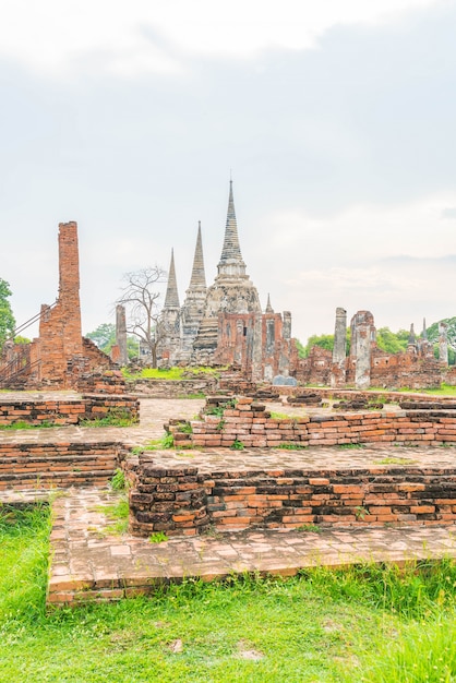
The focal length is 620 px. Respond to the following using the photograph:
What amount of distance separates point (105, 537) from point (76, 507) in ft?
2.85

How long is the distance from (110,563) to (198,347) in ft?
127

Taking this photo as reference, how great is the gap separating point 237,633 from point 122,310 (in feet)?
85.1

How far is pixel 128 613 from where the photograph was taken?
2.91m

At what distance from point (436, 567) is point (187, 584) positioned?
54.1 inches

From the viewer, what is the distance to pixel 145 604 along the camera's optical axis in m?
2.98

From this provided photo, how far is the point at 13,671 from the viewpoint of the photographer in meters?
2.46

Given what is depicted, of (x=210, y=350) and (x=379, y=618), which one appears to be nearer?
(x=379, y=618)

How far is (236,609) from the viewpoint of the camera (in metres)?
2.95

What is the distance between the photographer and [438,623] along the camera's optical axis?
2.45 m

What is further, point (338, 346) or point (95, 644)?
point (338, 346)

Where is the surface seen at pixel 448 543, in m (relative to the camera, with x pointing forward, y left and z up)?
(3.77, -1.35, -1.24)

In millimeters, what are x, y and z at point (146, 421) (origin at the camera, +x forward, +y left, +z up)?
(9016, 1190, -1174)

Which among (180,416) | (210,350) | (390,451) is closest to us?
(390,451)

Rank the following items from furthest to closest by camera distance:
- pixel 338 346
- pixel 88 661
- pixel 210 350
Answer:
1. pixel 210 350
2. pixel 338 346
3. pixel 88 661

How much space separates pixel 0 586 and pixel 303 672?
1886 millimetres

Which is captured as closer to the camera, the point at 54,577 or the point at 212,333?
the point at 54,577

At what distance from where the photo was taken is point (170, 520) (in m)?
3.87

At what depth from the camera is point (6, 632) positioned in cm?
286

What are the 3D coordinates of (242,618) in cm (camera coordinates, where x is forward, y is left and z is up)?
(287, -7, -129)

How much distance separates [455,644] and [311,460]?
3.02m

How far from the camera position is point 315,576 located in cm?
321

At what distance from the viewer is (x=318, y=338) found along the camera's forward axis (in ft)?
171
